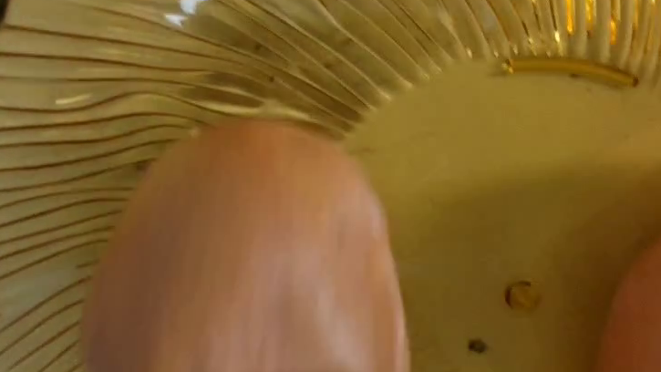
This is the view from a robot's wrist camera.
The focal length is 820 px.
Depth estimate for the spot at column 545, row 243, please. The camera sees the spot at column 545, row 243 at a depth of 18.5 centimetres.
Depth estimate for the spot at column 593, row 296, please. The camera sees the spot at column 593, row 296 at a depth of 18.7 centimetres.
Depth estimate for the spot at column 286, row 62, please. The camera sees the spot at column 286, row 62 at a depth of 17.3 centimetres.
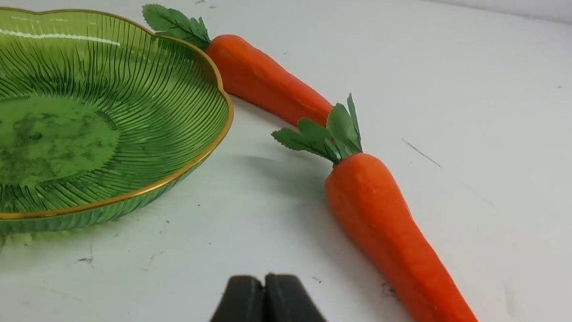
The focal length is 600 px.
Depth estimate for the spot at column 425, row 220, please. The camera sees the spot at column 425, row 220 at a depth of 38.8 centimetres.
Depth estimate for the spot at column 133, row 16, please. The camera sees the spot at column 133, row 16 at a depth of 57.2 centimetres.
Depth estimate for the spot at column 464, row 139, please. The camera sees the spot at column 464, row 139 at a depth of 48.4 centimetres.
